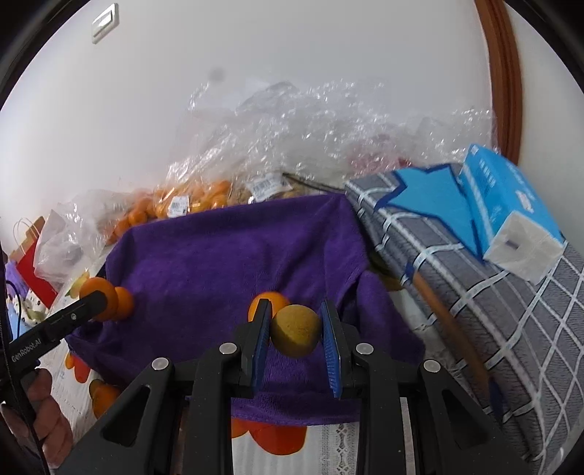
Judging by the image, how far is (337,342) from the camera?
0.084 m

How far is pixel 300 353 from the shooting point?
10.3cm

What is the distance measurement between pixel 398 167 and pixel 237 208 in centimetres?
21.3

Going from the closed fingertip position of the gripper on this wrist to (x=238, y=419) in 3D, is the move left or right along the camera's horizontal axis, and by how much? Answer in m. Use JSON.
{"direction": "left", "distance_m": 0.041}

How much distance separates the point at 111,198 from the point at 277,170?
0.314 meters

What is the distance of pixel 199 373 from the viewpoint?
63mm

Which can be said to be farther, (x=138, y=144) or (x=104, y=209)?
(x=138, y=144)

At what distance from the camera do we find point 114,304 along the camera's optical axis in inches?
5.91

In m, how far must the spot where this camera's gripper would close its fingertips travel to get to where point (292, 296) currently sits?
0.057

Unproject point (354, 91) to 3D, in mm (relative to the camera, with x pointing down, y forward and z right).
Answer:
(-264, 300, 97)

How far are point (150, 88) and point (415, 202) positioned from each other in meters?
0.497

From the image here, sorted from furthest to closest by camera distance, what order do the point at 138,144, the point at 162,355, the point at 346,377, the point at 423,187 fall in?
1. the point at 138,144
2. the point at 423,187
3. the point at 162,355
4. the point at 346,377

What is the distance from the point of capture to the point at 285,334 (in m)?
0.103

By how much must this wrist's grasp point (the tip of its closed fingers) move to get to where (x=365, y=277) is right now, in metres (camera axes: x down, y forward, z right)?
(-0.017, 0.020, 0.046)

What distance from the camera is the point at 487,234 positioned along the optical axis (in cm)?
14.1

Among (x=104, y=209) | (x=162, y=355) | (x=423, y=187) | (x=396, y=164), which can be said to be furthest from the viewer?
(x=104, y=209)

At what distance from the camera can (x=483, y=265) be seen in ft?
0.438

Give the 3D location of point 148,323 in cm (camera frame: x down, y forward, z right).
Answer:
(7.6, 18.5, -15.1)

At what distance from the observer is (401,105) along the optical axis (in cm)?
30.7

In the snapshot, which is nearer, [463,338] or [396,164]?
[463,338]

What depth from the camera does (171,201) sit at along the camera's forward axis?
0.352 m

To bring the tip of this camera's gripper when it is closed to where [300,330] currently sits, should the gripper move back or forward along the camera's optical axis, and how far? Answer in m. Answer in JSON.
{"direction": "back", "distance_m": 0.026}

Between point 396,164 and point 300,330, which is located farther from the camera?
point 396,164

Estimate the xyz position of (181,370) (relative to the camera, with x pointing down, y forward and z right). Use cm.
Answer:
(4.6, 6.8, -4.3)

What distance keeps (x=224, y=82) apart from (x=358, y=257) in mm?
370

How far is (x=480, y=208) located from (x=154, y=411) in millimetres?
265

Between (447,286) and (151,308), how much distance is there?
0.269m
